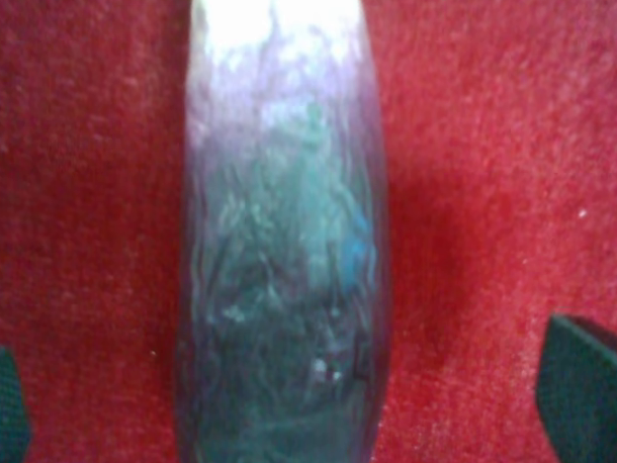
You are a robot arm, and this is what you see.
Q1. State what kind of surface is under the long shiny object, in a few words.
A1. A red, fabric-like surface

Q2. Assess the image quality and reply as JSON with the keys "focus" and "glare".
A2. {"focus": "soft, slightly blurry", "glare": "bright reflection at the top of the central object"}

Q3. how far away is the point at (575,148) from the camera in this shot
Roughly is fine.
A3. 146 millimetres.

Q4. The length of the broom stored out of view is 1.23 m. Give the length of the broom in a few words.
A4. 1.23 m

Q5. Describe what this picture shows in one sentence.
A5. A shiny, elongated dark purple object that looks like an eggplant lies on a red, fabric-like surface, with dark gripper tips at the left and right edges.

